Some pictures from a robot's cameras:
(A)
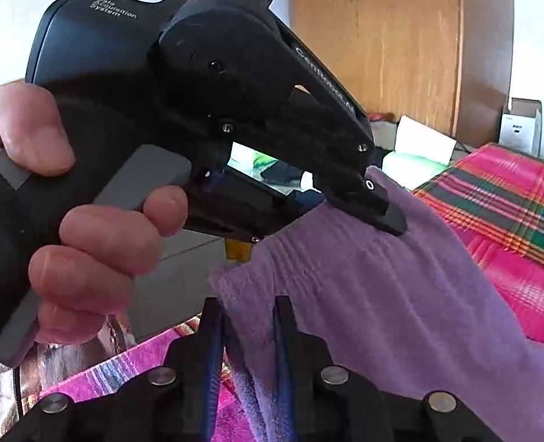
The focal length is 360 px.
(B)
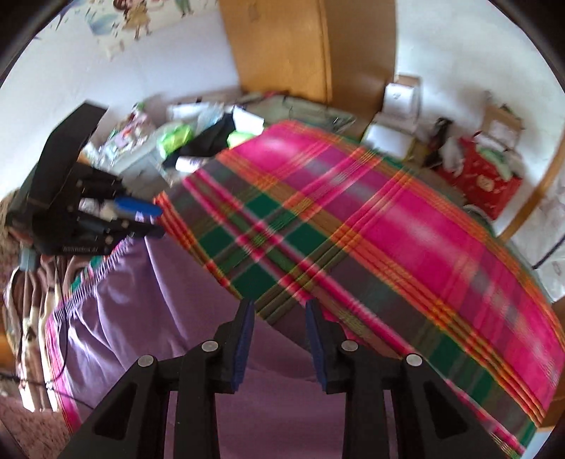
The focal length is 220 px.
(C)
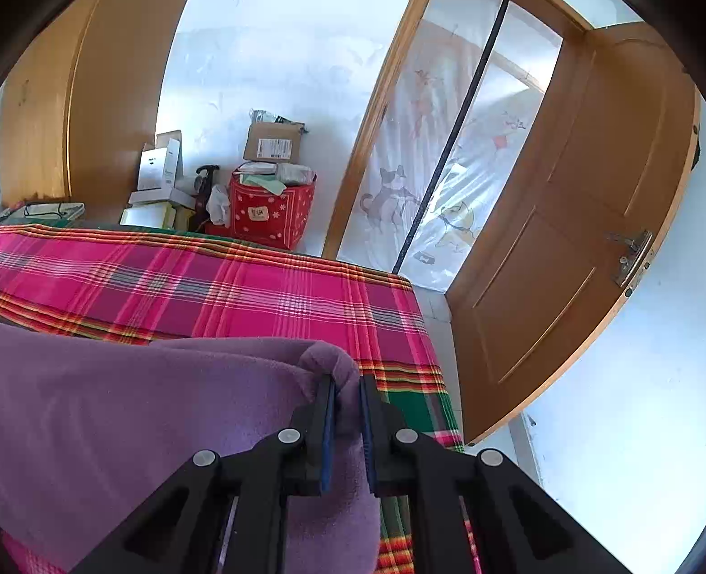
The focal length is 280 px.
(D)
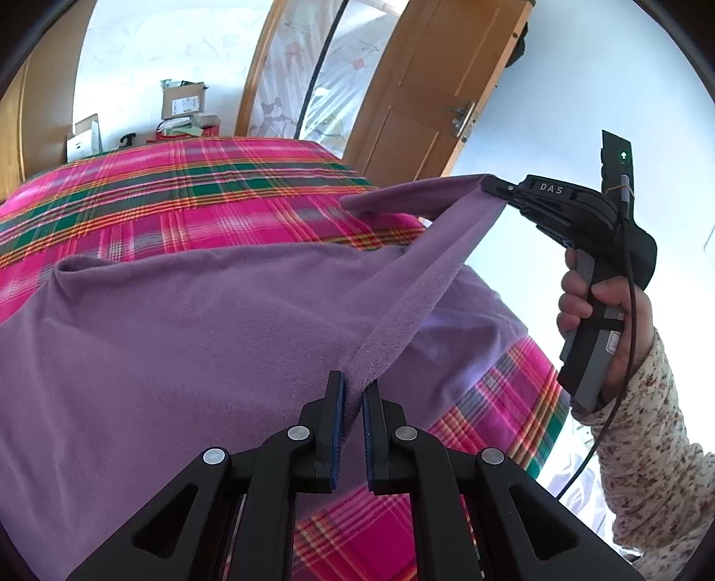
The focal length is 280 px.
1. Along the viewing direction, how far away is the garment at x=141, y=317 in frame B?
205 mm
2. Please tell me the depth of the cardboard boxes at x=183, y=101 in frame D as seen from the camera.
770 mm
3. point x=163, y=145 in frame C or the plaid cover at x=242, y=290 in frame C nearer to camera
the plaid cover at x=242, y=290 in frame C
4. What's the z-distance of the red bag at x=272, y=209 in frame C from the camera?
911 mm
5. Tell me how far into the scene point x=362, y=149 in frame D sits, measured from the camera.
1595 mm
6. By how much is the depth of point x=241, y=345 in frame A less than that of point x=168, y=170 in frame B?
480 mm
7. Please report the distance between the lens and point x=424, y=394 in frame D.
200 mm
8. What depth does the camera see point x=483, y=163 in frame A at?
464 mm
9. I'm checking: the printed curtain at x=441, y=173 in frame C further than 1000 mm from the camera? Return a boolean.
true
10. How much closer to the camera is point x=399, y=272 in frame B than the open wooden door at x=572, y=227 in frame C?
522 mm
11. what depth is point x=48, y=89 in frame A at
95 mm
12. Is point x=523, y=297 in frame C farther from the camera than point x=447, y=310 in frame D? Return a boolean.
true
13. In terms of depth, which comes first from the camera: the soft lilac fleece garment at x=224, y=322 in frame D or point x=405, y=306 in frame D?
point x=405, y=306 in frame D
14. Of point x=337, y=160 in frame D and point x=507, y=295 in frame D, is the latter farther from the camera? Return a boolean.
true
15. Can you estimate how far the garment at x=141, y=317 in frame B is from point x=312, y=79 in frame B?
971 mm
